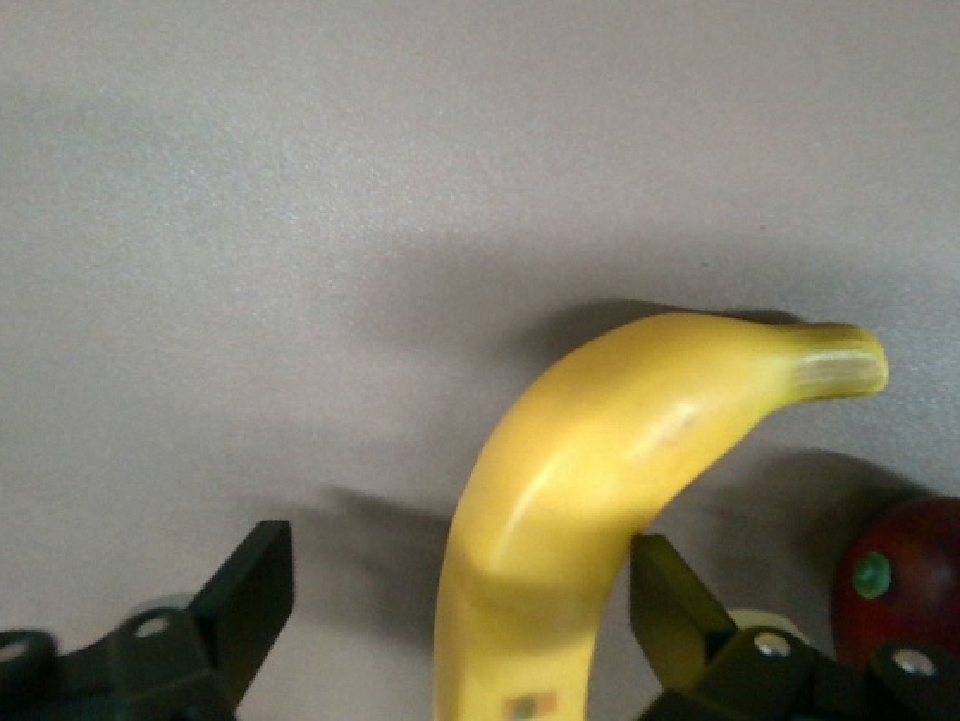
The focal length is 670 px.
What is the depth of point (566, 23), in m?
0.16
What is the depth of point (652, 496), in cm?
14.1
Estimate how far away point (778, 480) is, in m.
0.17
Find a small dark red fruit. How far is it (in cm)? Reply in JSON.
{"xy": [948, 573], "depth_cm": 12.9}
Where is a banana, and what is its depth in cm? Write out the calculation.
Position in the image: (611, 432)
Opposite edges: (435, 687), (761, 326)
Span in pixels = √((761 − 435)² + (687 − 326)²) = 486 px
True span ≈ 10.8 cm
Distance from the camera = focal length × true span / span in pixels = 670 × 10.8 / 486 = 14.9 cm
